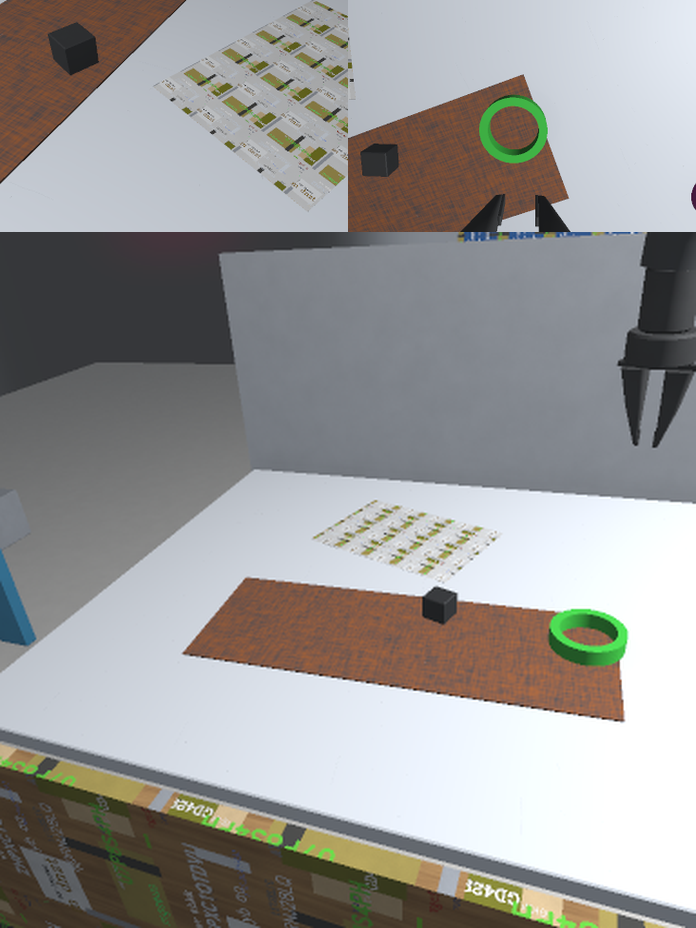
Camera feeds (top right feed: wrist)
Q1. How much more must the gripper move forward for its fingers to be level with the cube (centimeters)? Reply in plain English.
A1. 23.2 cm forward.

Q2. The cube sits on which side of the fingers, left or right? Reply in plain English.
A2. Looks like left.

